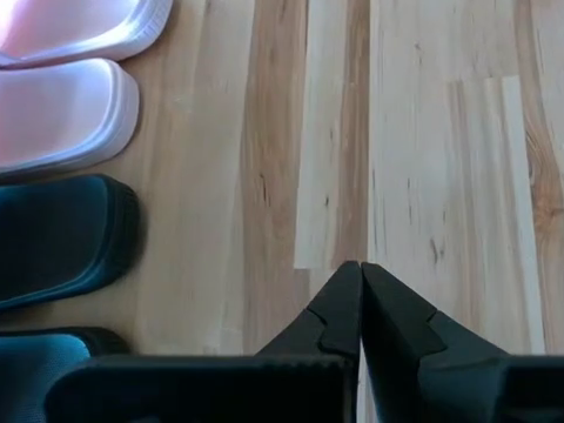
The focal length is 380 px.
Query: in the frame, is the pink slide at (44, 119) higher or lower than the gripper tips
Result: In the frame, the pink slide at (44, 119) appears higher than the gripper tips.
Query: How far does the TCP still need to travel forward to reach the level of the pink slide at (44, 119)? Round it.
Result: The pink slide at (44, 119): 19 cm.
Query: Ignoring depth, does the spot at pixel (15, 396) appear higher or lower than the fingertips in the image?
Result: In the image, the spot at pixel (15, 396) appears lower than the fingertips.
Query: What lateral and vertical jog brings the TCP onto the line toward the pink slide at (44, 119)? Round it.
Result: 23 cm to the left and 3 cm up, then it's aligned.
